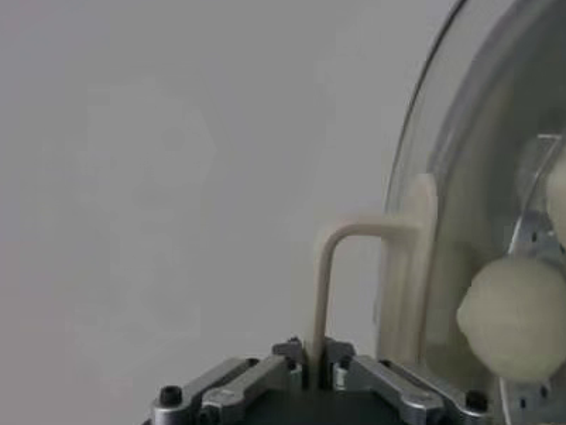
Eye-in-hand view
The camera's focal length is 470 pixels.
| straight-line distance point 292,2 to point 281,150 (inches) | 6 |
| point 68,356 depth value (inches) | 19 |
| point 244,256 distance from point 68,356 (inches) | 9 |
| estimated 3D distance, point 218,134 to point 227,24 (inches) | 4 |
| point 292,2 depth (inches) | 19 |
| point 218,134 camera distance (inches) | 19 |
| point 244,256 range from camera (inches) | 19 |
